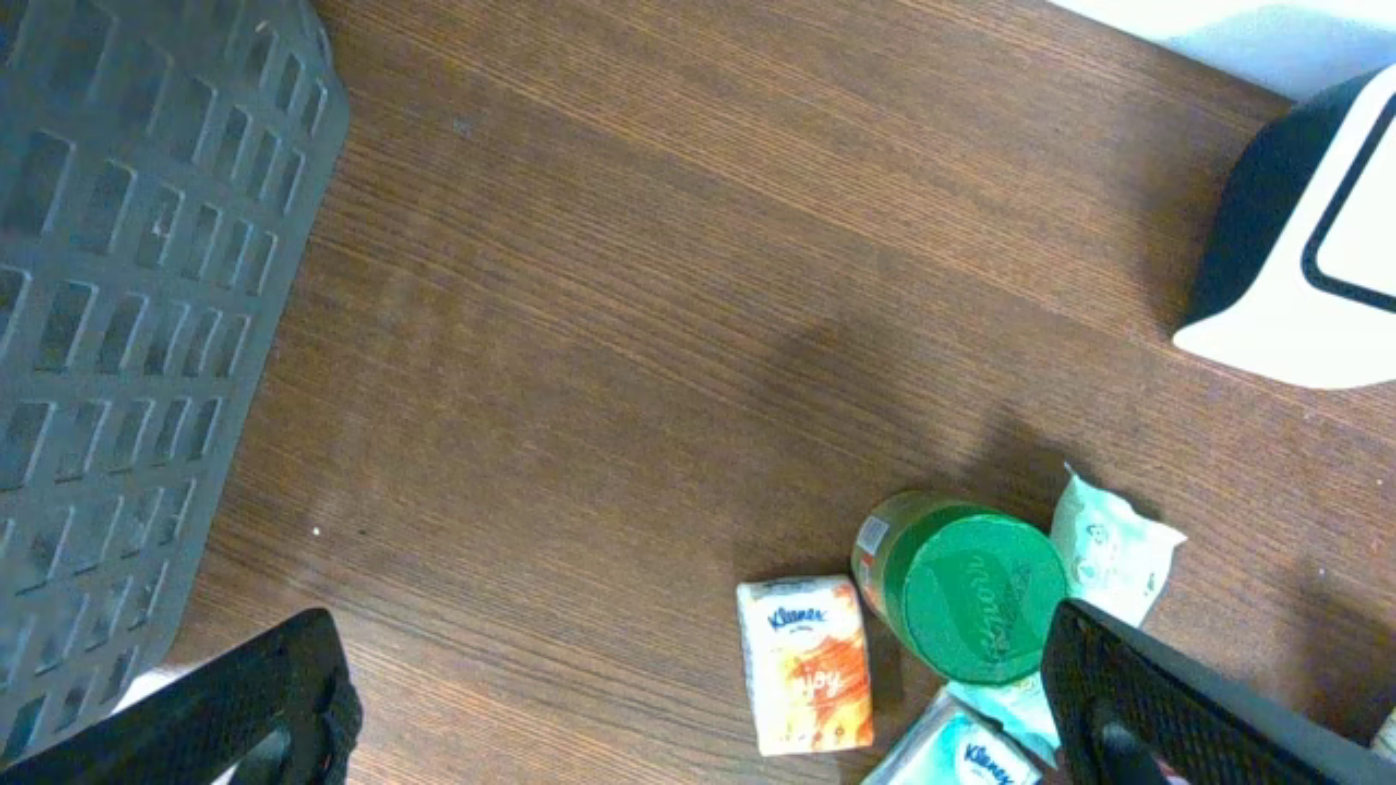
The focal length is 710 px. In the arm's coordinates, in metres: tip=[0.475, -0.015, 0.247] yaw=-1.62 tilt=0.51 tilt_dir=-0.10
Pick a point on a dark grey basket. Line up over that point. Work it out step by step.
Dark grey basket: pixel (177, 105)
Spot straight below the gripper: (684, 492)
Gap right in the picture: about -0.165 m
Gap up in the picture: about 0.133 m
Picture right, in the arm's axes = (cos(yaw), sin(yaw)) = (cos(-1.62), sin(-1.62)) = (-0.049, -0.999)
Picture up, in the arm's axes = (-sin(yaw), cos(yaw)) = (0.999, -0.049)
Move = gap right * picture right + gap up * picture up = -0.165 * (-0.049, -0.999) + 0.133 * (0.999, -0.049) = (0.141, 0.158) m
Target = tip + move = (0.475, -0.015) + (0.141, 0.158) = (0.616, 0.143) m
Length of the move = sqrt(0.141^2 + 0.158^2) = 0.212 m
Lined up before the move (within 0.02 m)? 0.212 >= 0.02, so no
